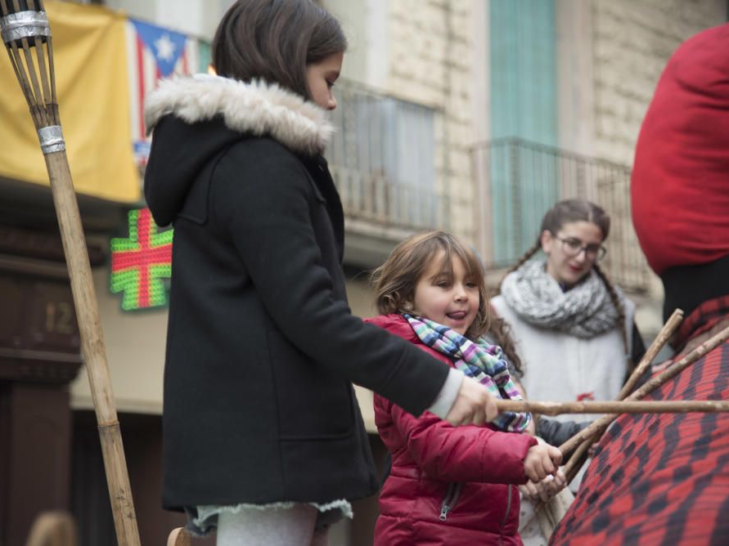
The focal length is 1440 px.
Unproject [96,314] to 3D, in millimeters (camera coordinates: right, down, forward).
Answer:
(-638, 98, 3408)

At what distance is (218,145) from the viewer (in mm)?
2919

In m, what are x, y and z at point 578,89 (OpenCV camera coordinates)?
(2.15, -1.84, 14.44)

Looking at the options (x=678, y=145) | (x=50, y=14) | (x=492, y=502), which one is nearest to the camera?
(x=492, y=502)

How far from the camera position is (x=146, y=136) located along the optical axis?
127 inches

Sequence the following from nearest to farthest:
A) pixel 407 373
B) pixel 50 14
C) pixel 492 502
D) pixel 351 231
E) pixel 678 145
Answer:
pixel 407 373 < pixel 492 502 < pixel 678 145 < pixel 50 14 < pixel 351 231

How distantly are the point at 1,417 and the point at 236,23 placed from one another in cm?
684

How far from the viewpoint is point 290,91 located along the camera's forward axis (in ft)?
9.86

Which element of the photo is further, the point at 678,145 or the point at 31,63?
the point at 678,145

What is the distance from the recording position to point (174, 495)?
2.88 metres

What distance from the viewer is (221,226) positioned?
2904mm

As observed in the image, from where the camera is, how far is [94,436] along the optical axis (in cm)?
1079

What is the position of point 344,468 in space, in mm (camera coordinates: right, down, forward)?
(-39, 393, 2883)

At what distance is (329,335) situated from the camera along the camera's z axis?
2.78 metres

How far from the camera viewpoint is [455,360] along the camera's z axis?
3539 millimetres

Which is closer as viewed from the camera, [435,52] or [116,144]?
[116,144]

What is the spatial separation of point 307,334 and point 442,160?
1040 cm

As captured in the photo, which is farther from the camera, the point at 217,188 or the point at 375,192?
the point at 375,192

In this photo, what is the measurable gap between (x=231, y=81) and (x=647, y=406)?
3.50 feet

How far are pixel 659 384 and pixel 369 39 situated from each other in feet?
29.8

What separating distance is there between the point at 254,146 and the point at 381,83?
9601mm

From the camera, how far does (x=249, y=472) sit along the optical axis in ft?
9.13

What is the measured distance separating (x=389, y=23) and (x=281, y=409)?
9.86 meters
